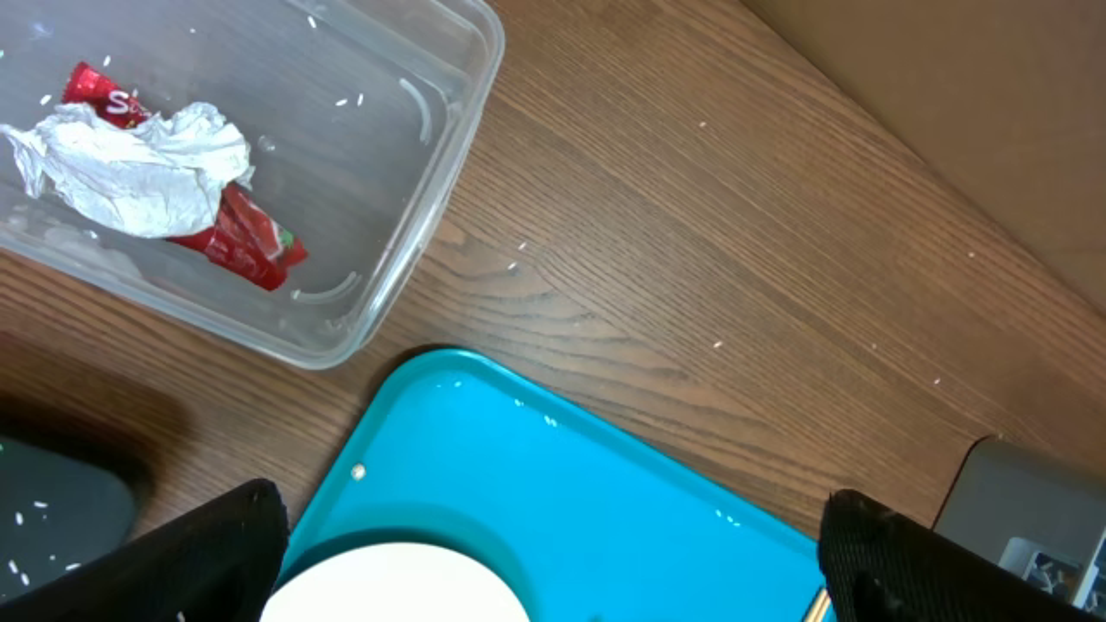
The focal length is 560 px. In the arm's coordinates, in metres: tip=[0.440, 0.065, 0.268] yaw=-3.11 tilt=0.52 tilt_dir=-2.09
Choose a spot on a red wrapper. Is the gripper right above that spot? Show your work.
Red wrapper: pixel (247, 244)
Where the gripper would land: (429, 358)
Error right in the image ≈ -0.097 m
Error up in the image ≈ 0.065 m
Image right, in the arm's axes = (cos(yaw), sin(yaw)) = (cos(-3.11), sin(-3.11)) = (-1.000, -0.032)
Image up, in the arm's axes = (-sin(yaw), cos(yaw)) = (0.032, -1.000)
Move = error right * image right + error up * image up = -0.097 * (-1.000, -0.032) + 0.065 * (0.032, -1.000) = (0.099, -0.062) m
Goal = tip + move = (0.440, 0.065) + (0.099, -0.062) = (0.539, 0.003) m
Distance to move = sqrt(0.099^2 + (-0.062)^2) = 0.117 m
Lined up (within 0.02 m)? 0.117 >= 0.02, so no
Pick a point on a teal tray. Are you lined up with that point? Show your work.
Teal tray: pixel (505, 481)
Where the gripper would land: (429, 358)
Error right in the image ≈ 0.049 m
Error up in the image ≈ -0.083 m
Image right, in the arm's axes = (cos(yaw), sin(yaw)) = (cos(-3.11), sin(-3.11)) = (-1.000, -0.032)
Image up, in the arm's axes = (-sin(yaw), cos(yaw)) = (0.032, -1.000)
Move = error right * image right + error up * image up = 0.049 * (-1.000, -0.032) + (-0.083) * (0.032, -1.000) = (-0.052, 0.081) m
Goal = tip + move = (0.440, 0.065) + (-0.052, 0.081) = (0.388, 0.146) m
Distance to move = sqrt((-0.052)^2 + 0.081^2) = 0.096 m
Lined up (within 0.02 m)? 0.096 >= 0.02, so no
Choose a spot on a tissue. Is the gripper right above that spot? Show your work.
Tissue: pixel (144, 175)
Where the gripper would land: (429, 358)
Error right in the image ≈ -0.137 m
Error up in the image ≈ 0.094 m
Image right, in the arm's axes = (cos(yaw), sin(yaw)) = (cos(-3.11), sin(-3.11)) = (-1.000, -0.032)
Image up, in the arm's axes = (-sin(yaw), cos(yaw)) = (0.032, -1.000)
Move = error right * image right + error up * image up = -0.137 * (-1.000, -0.032) + 0.094 * (0.032, -1.000) = (0.140, -0.090) m
Goal = tip + move = (0.440, 0.065) + (0.140, -0.090) = (0.580, -0.025) m
Distance to move = sqrt(0.140^2 + (-0.090)^2) = 0.166 m
Lined up (within 0.02 m)? 0.166 >= 0.02, so no
